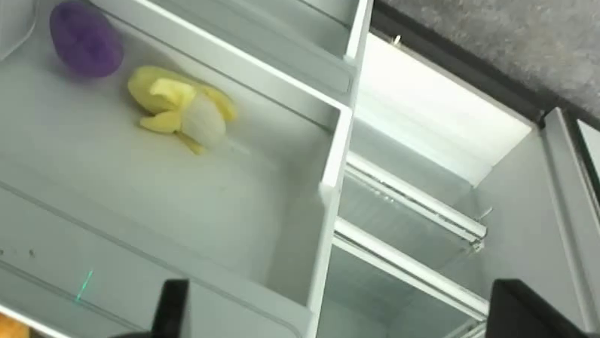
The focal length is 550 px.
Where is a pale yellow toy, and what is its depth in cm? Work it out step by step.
Location: (192, 109)
Endpoints: (128, 82), (225, 131)
Size in the image = √((225 − 128)² + (131 − 82)²) = 109 px
Actual size ≈ 12.3 cm
Depth = focal length × actual size / size in the image = 550 × 12.3 / 109 = 62.1 cm
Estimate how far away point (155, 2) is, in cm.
51.2
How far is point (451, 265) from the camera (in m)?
1.26
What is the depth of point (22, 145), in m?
0.56
